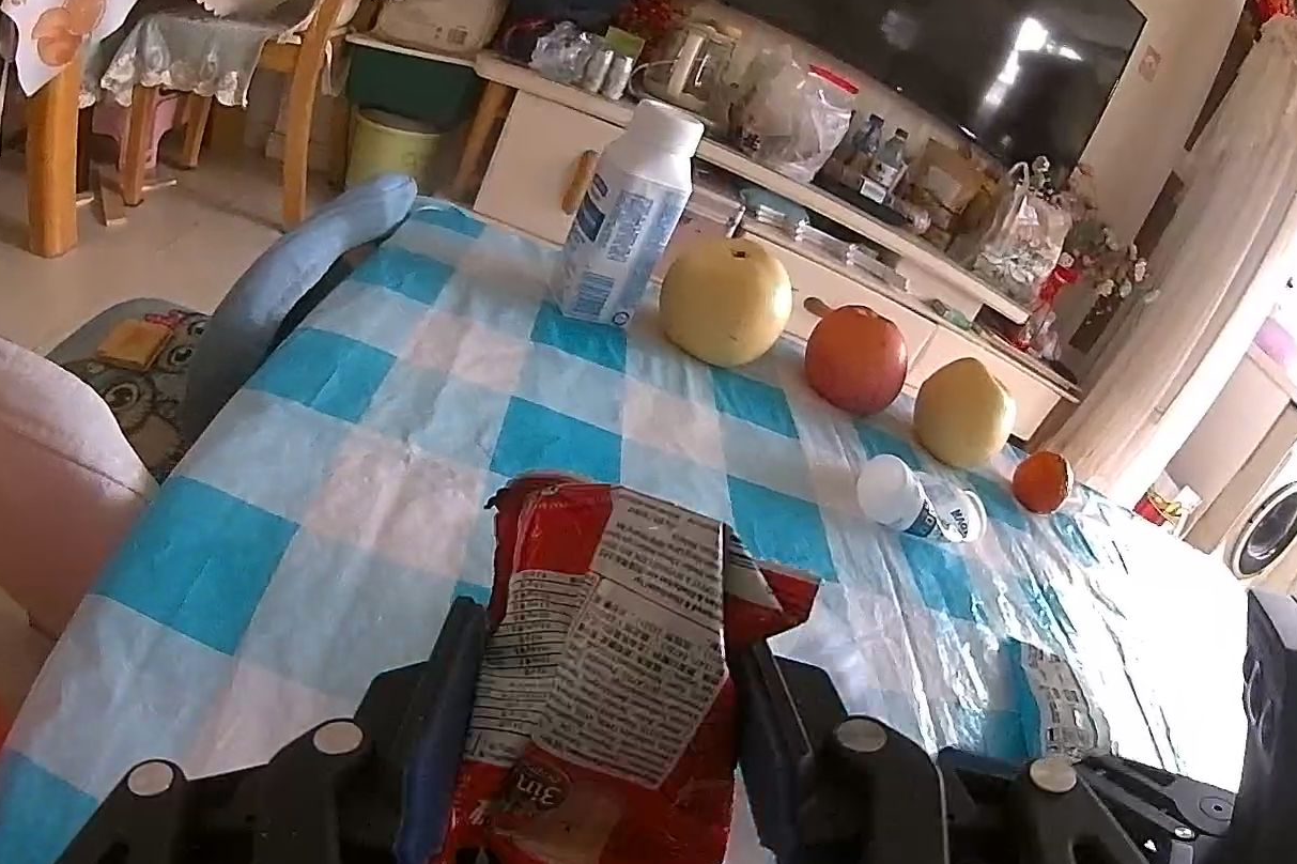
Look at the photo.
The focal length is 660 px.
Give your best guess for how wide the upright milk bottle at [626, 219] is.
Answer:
0.056 m
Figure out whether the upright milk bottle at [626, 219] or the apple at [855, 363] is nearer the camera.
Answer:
the upright milk bottle
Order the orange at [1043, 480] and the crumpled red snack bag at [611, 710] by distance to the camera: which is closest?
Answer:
the crumpled red snack bag
